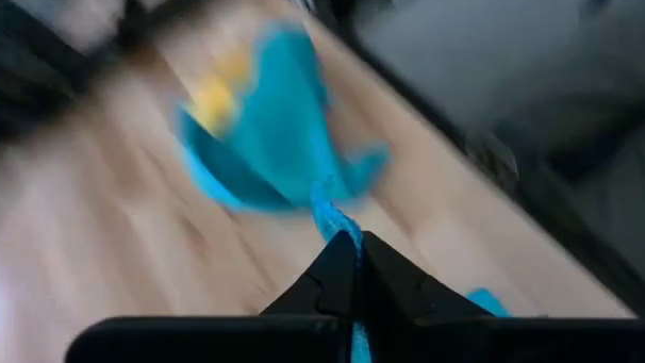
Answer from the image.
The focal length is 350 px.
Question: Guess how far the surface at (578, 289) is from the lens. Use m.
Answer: ~0.274 m

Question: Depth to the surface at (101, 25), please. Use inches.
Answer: ~18.7 in

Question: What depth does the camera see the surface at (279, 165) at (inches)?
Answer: ~12.7 in

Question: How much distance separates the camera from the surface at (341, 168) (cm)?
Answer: ~33.0 cm

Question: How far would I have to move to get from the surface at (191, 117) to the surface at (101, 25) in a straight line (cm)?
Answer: ~26.5 cm

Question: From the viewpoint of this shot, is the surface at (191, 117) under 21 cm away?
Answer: no

